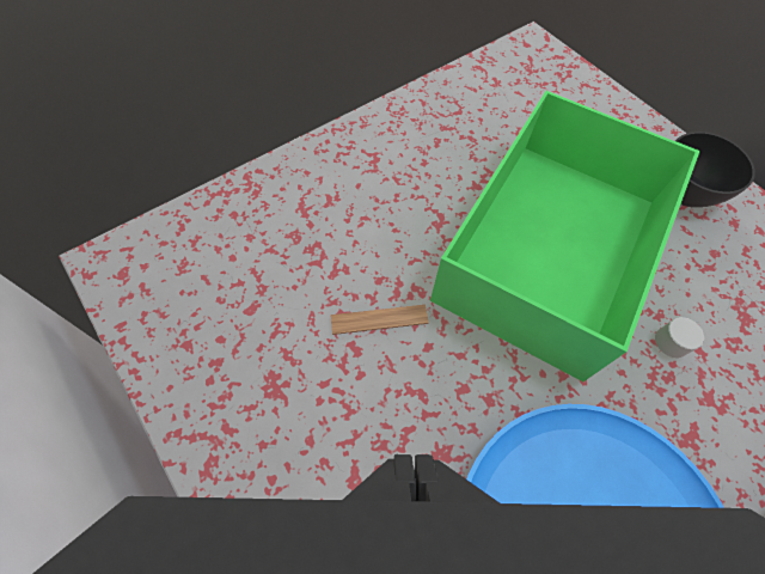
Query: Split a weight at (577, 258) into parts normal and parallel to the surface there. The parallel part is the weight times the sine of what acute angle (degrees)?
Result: 0
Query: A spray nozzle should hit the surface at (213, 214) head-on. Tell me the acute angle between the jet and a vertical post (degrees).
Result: 0
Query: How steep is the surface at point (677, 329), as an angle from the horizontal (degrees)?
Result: 1
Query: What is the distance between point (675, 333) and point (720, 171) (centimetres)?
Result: 25
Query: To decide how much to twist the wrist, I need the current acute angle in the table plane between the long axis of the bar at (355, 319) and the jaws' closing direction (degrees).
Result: 9
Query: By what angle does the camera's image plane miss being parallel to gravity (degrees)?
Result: 62
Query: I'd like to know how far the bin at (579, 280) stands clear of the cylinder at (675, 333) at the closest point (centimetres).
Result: 5
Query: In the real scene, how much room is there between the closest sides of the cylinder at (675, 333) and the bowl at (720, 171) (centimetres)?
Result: 15
